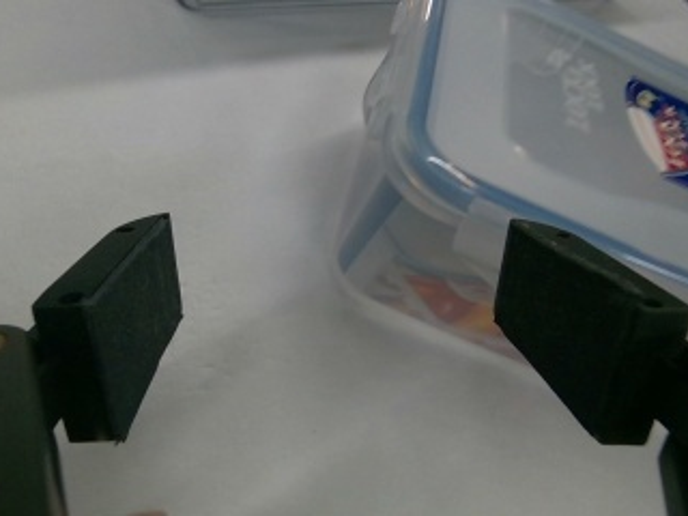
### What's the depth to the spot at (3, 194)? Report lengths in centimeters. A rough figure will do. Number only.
14

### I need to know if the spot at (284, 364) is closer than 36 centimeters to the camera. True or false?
True

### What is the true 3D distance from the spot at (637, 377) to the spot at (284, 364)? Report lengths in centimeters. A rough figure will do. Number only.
9

